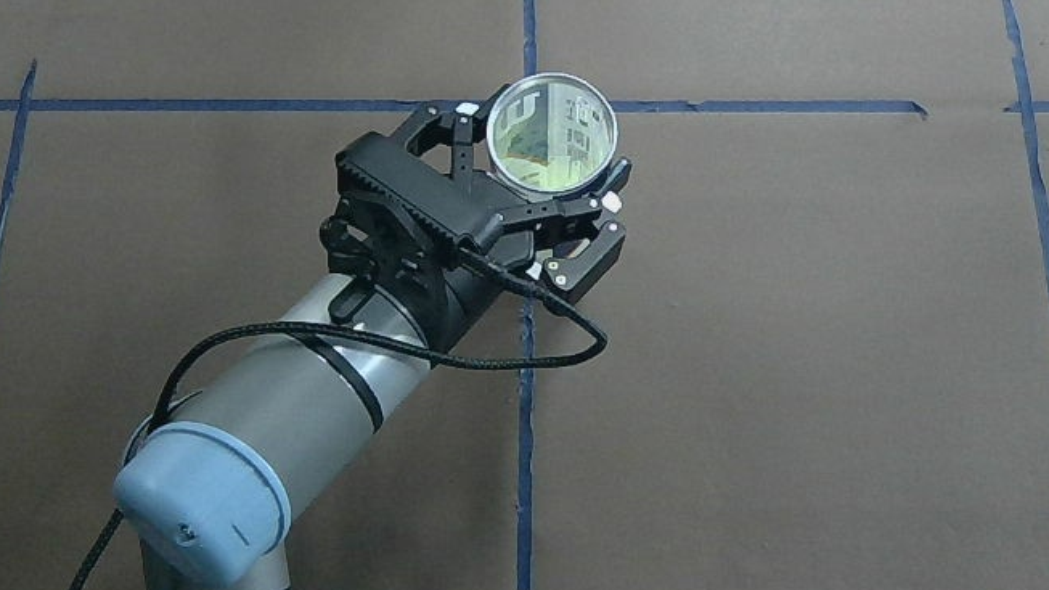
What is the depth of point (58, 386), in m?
0.816
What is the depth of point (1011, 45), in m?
0.922
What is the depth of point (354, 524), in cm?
78.3
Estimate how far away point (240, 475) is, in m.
0.505
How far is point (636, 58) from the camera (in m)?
0.910
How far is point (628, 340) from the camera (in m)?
0.831
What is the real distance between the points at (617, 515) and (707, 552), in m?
0.066
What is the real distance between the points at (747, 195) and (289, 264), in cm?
35.5
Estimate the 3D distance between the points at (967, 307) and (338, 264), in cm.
49.9
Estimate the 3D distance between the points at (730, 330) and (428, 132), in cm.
29.2
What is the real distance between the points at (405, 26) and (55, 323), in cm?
35.5
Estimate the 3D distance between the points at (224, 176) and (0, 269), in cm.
17.8
